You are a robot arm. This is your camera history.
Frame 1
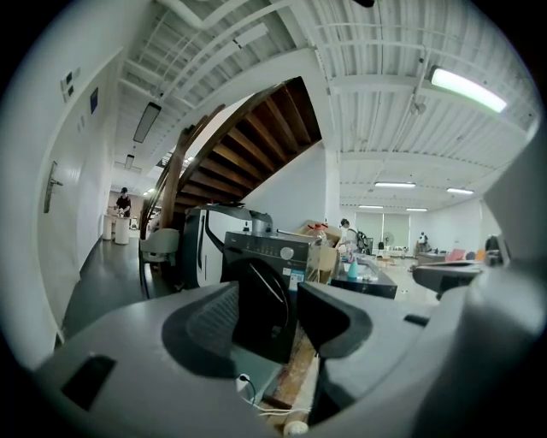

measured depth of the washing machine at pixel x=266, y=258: 2 feet
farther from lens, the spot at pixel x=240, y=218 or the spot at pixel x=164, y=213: The spot at pixel x=164, y=213
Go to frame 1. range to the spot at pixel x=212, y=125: 5 feet
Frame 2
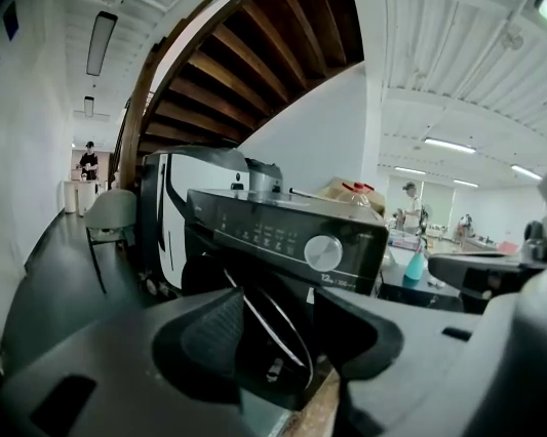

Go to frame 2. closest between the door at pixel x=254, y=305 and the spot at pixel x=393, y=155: The door at pixel x=254, y=305
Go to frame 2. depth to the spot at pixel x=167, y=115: 4 feet
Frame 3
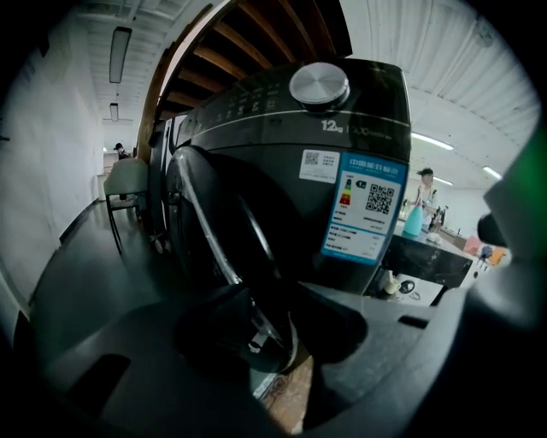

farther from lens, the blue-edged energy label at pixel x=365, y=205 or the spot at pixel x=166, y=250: The spot at pixel x=166, y=250
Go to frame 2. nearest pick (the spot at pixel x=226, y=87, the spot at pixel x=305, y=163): The spot at pixel x=226, y=87
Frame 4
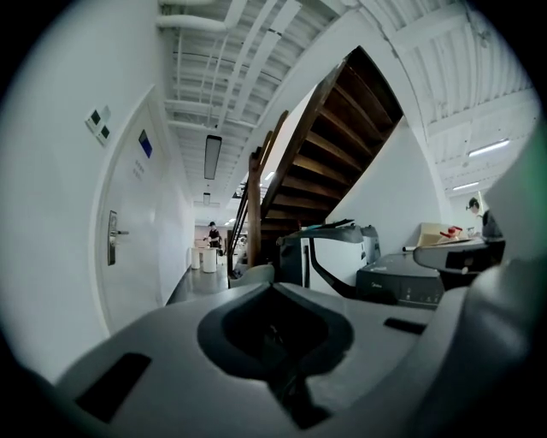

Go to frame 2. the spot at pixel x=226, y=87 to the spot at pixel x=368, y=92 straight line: 5 feet
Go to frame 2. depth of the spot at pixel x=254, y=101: 5 feet
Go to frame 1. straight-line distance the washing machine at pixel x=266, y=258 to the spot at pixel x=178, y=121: 9 feet
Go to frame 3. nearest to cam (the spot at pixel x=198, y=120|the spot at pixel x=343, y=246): The spot at pixel x=343, y=246
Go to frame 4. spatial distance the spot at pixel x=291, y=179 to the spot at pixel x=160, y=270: 7 feet
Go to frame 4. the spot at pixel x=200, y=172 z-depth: 9 feet
